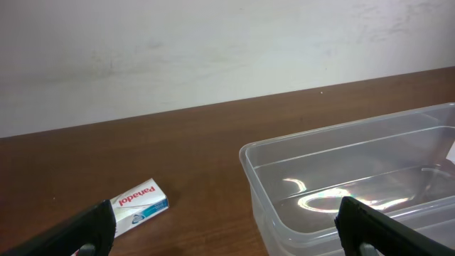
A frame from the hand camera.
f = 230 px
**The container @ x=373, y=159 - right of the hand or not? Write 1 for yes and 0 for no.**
1

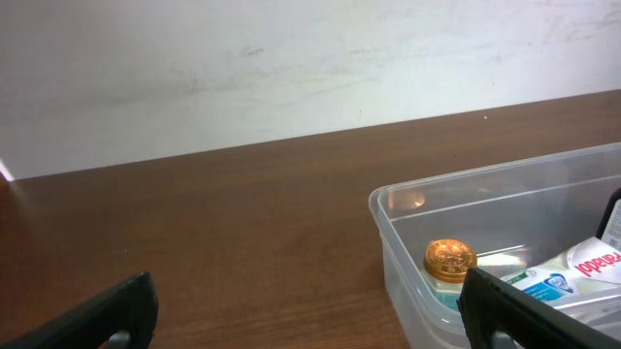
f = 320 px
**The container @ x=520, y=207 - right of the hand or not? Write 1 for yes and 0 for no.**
1

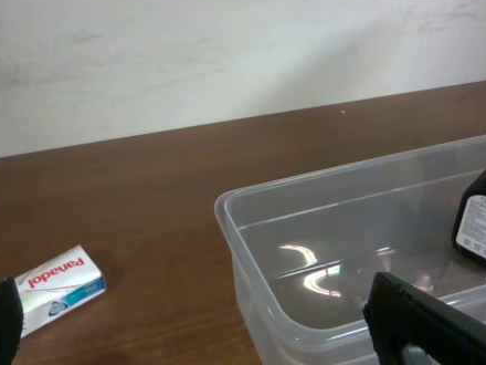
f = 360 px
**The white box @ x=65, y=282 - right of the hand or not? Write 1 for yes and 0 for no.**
0

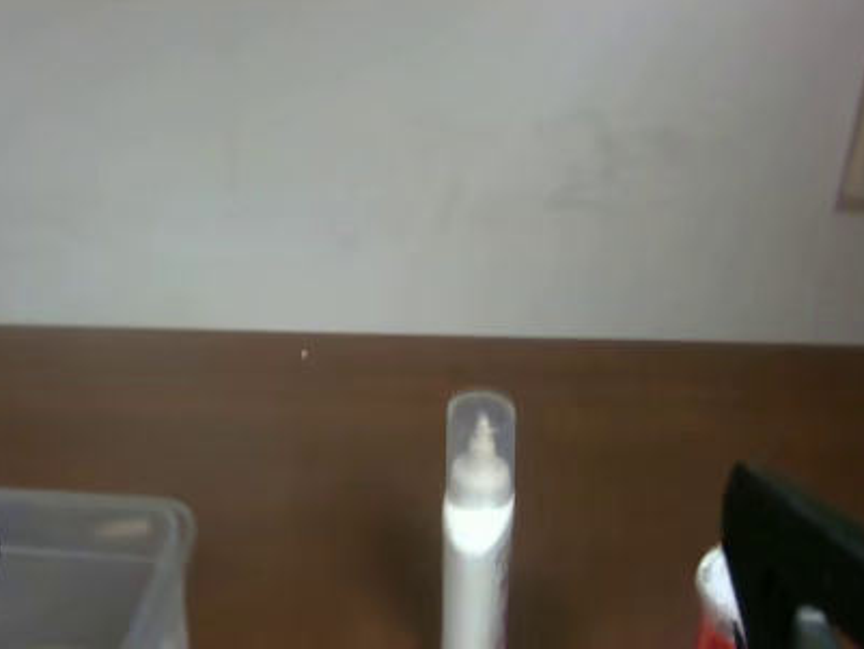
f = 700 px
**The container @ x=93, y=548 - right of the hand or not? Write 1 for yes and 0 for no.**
0

